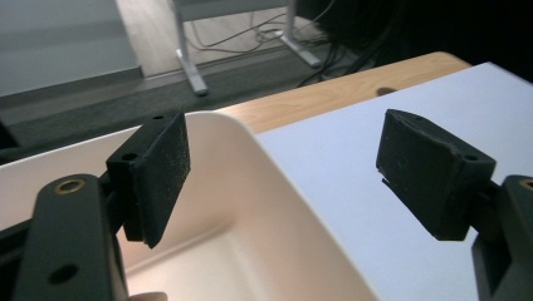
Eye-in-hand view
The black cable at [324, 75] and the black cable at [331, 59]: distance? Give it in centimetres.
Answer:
23.0cm
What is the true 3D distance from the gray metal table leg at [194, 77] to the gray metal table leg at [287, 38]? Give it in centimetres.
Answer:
81.1cm
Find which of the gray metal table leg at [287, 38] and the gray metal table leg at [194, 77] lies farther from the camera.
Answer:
the gray metal table leg at [287, 38]
